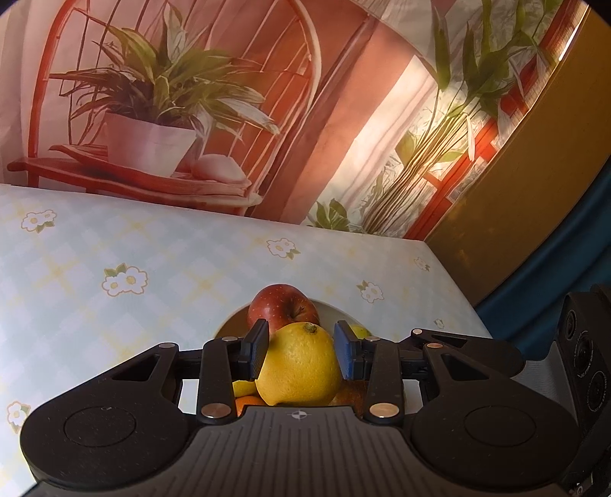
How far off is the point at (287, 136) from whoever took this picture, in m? 0.413 m
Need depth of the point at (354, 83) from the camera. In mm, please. 368 mm
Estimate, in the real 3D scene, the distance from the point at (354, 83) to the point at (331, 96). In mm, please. 42 mm
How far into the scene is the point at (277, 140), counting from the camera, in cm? 41.1 cm
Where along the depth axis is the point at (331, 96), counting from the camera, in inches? 14.8 in
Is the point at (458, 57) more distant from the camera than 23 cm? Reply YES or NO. YES
